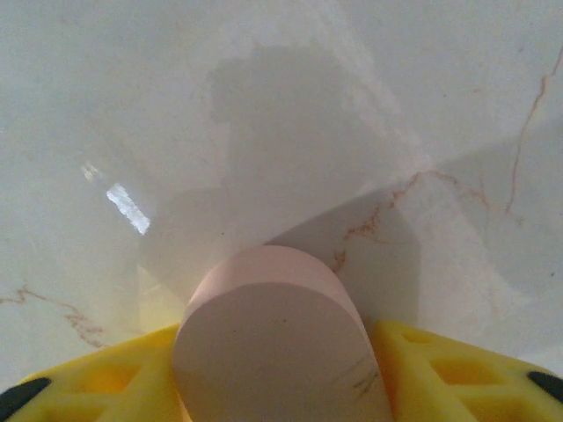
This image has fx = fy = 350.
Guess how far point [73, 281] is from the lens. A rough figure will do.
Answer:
~9 centimetres
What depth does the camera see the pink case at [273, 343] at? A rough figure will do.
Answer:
~6 centimetres
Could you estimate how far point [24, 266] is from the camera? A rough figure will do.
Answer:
~9 centimetres
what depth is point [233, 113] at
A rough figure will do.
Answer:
~8 centimetres
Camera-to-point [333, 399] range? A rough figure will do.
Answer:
~7 centimetres
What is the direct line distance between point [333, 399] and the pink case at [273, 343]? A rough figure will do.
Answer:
~2 centimetres
